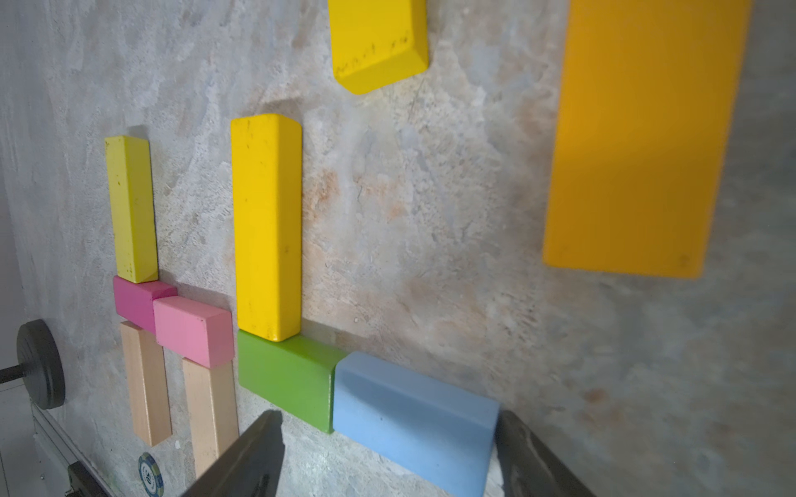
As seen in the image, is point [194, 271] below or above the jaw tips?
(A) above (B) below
(A)

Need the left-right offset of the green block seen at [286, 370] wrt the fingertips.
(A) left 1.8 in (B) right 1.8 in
(A)

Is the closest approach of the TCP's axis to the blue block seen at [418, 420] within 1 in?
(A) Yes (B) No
(A)

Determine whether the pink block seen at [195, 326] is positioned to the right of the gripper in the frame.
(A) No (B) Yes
(A)

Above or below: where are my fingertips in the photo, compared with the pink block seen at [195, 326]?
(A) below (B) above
(A)

